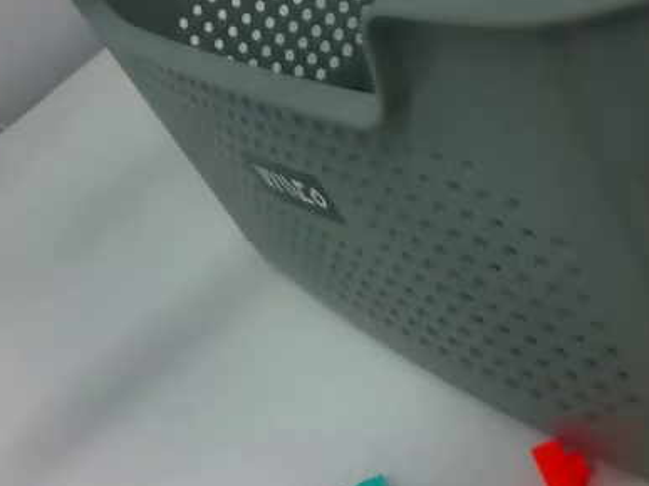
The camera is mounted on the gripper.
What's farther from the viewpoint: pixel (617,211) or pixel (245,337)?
Pixel (245,337)
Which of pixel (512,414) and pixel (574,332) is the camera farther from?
Pixel (512,414)
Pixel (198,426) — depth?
448 mm
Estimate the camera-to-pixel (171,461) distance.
440 mm
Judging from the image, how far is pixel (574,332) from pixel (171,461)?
225 mm
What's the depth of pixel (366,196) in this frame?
304 mm
